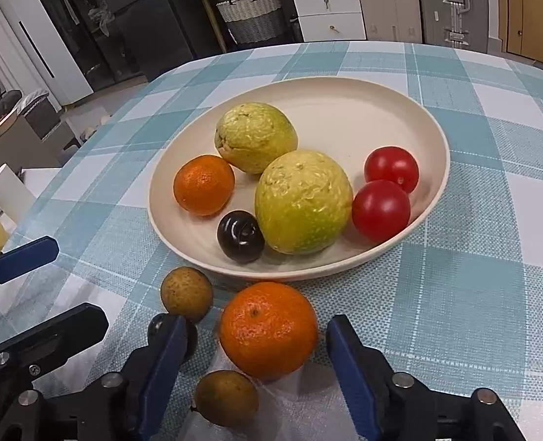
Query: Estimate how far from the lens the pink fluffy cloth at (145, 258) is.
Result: This photo doesn't show any pink fluffy cloth.
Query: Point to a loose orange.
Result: (268, 327)
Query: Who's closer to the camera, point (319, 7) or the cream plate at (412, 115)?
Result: The cream plate at (412, 115)
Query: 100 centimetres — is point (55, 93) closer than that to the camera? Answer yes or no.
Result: No
